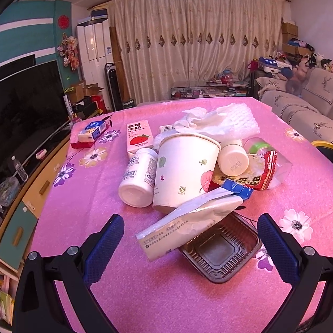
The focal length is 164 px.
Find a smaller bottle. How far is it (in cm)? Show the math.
Location: (233, 161)
Opposite edges: (225, 142), (238, 175)
Span in the image = √((238 − 225)² + (175 − 142)²) = 35 px
Real span ≈ 4.8 cm
Depth = focal length × real span / span in the image = 164 × 4.8 / 35 = 22.5 cm
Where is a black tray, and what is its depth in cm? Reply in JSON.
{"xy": [218, 251], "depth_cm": 16.1}
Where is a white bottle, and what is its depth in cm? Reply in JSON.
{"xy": [136, 179], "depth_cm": 19.2}
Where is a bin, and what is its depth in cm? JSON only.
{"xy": [325, 144], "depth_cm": 40.6}
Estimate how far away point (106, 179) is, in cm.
25.6
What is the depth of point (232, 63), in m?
2.282
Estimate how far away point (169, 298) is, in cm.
12.5
